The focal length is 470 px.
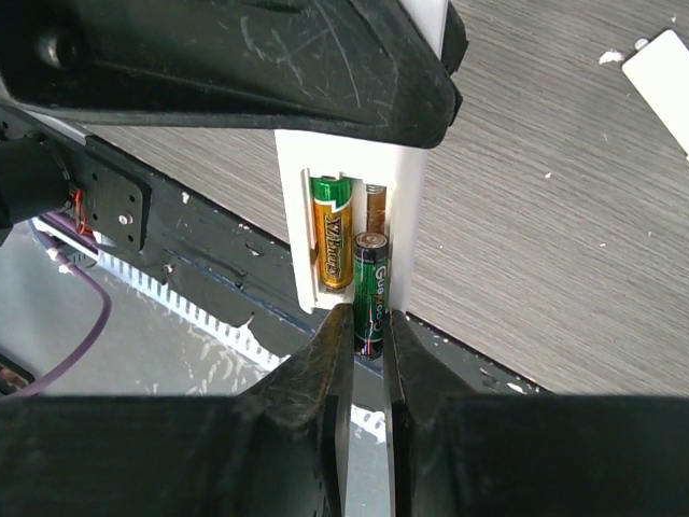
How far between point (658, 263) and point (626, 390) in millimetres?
90

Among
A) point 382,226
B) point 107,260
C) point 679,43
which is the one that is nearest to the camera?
point 382,226

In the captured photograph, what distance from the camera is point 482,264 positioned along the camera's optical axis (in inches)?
11.25

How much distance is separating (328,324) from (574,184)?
0.184m

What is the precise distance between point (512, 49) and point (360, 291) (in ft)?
0.549

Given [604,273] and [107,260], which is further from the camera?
[107,260]

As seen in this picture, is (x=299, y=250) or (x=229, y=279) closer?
(x=299, y=250)

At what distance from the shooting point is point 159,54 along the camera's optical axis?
88 mm

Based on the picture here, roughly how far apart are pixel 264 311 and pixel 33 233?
0.275 m

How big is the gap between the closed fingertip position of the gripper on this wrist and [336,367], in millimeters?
58

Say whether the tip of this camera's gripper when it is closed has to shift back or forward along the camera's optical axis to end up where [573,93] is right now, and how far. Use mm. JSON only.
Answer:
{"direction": "forward", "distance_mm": 74}

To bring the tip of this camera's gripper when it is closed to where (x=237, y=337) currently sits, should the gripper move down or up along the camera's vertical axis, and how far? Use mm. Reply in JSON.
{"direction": "down", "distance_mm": 52}

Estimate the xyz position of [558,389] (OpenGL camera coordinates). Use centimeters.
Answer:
(14.3, -8.8, -30.0)

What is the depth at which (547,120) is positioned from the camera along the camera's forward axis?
0.768ft

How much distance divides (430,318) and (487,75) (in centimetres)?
16.1

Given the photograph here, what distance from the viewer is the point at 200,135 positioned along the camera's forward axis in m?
0.341

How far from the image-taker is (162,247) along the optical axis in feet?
1.345

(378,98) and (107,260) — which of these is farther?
(107,260)

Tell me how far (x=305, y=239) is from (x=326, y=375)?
54mm

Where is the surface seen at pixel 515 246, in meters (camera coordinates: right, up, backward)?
(0.102, 0.007, -0.271)

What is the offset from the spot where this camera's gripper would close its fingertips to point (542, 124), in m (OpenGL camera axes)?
(0.095, 0.088, -0.087)

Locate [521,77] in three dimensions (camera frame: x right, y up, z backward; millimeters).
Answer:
(90, 93, -231)

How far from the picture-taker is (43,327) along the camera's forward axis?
0.566 metres

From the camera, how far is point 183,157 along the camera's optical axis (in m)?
0.358

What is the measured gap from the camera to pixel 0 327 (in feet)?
2.023

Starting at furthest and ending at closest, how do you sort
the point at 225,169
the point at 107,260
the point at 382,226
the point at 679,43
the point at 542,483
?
1. the point at 107,260
2. the point at 225,169
3. the point at 679,43
4. the point at 382,226
5. the point at 542,483

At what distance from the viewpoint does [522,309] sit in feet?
0.940
